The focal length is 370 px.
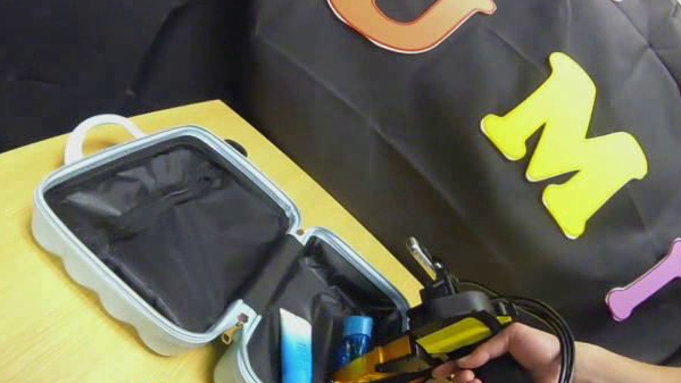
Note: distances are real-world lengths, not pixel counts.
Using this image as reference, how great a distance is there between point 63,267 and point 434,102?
26.18 inches

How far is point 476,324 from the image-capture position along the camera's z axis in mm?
257

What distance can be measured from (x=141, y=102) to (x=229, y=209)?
21.11 inches

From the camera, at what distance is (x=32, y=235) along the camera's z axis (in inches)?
9.20

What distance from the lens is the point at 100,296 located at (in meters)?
0.226

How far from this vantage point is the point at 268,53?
68.2cm

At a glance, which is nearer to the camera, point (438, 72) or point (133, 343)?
point (133, 343)

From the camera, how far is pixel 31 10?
418mm

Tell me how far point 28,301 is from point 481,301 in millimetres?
363

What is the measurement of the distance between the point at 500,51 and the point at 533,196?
33.0 cm

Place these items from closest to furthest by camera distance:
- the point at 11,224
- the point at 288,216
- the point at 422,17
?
1. the point at 11,224
2. the point at 288,216
3. the point at 422,17

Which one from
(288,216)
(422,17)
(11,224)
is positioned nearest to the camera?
(11,224)

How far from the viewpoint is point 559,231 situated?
693 mm

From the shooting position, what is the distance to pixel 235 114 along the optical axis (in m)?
0.746

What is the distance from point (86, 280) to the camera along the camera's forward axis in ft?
0.725

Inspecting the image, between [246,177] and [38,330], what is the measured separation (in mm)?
337

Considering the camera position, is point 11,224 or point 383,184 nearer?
point 11,224

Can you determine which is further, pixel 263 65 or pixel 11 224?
pixel 263 65

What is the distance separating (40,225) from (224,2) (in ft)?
2.214

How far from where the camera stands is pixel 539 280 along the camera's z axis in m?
0.735

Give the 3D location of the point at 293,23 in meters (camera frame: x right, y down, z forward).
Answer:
(-0.073, -0.389, 0.656)

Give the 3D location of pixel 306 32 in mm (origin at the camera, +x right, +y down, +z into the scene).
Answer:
(-50, -365, 662)

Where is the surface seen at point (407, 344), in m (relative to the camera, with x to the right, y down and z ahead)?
(0.062, 0.140, 0.272)
